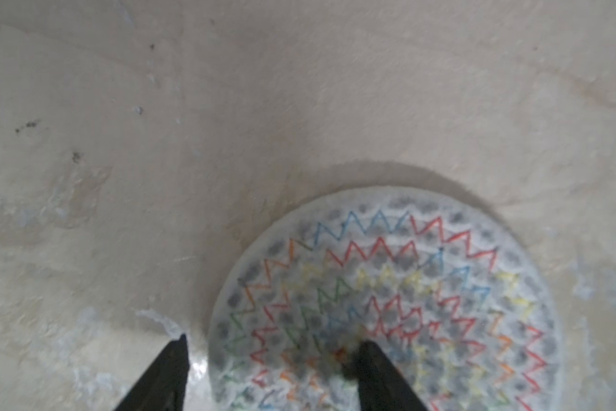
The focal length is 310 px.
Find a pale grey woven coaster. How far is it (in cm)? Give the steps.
Pixel: (446, 300)
Endpoints: (209, 329), (559, 329)
Span in the image = 559 - 209 = 350 px
Physical span ≈ 10.7 cm
Distance = focal length · physical span / span in the image = 310 · 10.7 / 350 = 9.5 cm
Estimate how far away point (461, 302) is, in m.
0.096
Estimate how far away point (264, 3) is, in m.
0.092
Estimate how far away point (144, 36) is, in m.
0.095
